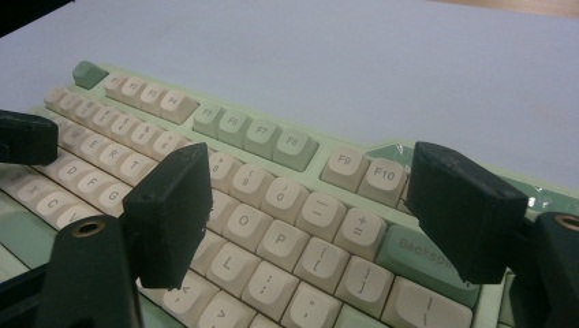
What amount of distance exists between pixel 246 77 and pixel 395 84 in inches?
4.72

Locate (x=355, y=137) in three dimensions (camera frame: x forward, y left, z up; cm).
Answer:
(19.4, -4.4, 1.7)

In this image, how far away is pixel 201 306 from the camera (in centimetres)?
11.2

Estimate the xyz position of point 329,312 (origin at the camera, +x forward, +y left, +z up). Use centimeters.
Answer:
(10.6, -1.5, -5.3)

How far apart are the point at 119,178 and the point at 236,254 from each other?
0.288ft

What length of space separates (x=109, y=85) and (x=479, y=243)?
0.225 metres

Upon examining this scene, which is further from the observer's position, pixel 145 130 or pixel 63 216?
pixel 145 130

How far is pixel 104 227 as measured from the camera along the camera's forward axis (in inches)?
2.55

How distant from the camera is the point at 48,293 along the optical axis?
0.163ft

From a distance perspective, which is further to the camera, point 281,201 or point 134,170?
point 134,170

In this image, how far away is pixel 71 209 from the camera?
14.9cm

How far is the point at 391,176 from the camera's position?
0.128 m

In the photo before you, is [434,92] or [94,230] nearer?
[94,230]

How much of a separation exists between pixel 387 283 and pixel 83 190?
154 millimetres

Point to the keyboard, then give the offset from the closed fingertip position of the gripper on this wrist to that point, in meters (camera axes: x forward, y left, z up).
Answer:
(246, 129), offset (0.048, 0.032, 0.025)

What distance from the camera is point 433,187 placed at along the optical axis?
0.275ft

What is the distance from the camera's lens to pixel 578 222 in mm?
63

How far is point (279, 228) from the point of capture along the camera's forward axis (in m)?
0.126
